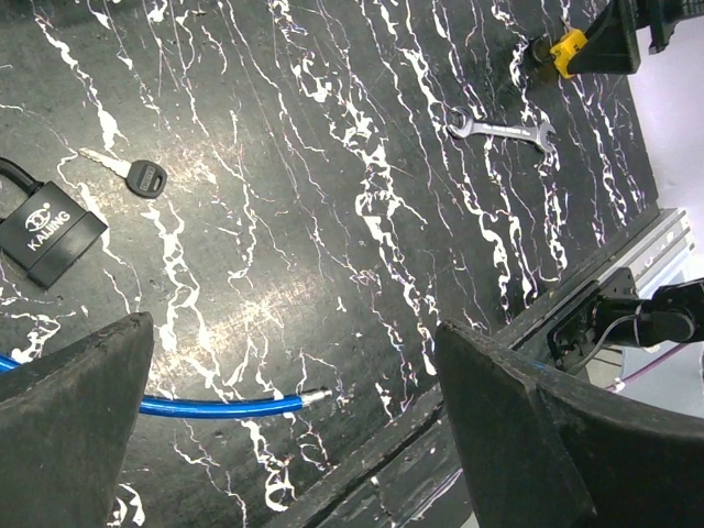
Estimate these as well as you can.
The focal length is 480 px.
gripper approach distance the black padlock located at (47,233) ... 13 centimetres
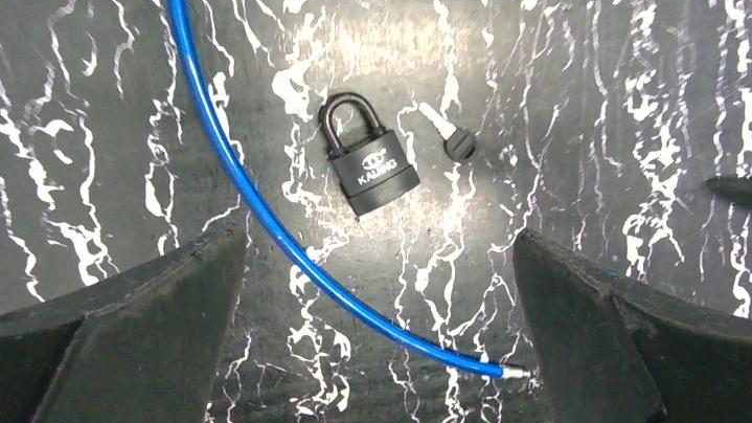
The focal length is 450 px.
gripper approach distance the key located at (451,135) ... 18 centimetres
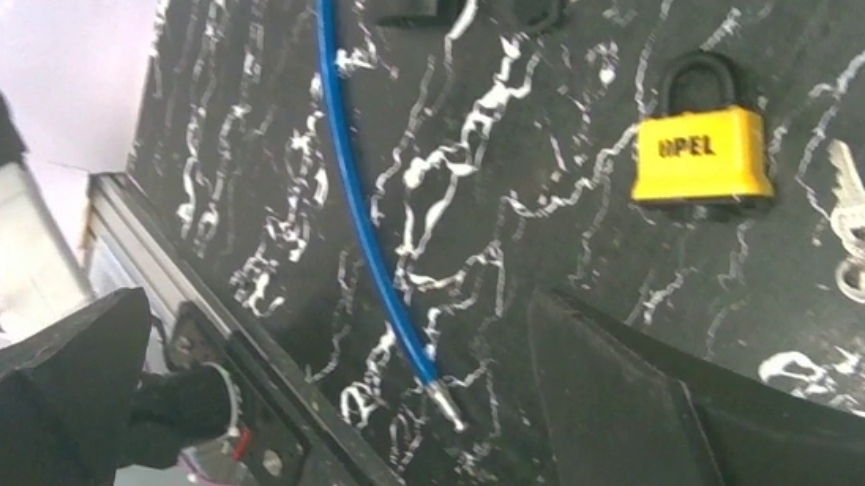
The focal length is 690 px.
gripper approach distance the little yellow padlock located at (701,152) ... 11 centimetres
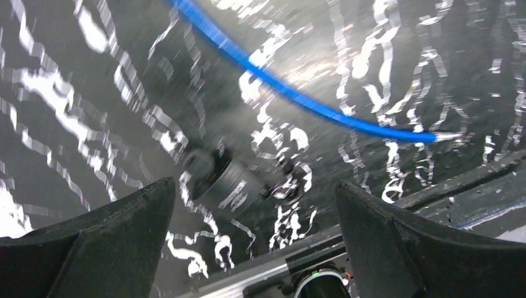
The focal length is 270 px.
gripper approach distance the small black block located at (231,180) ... 6 centimetres
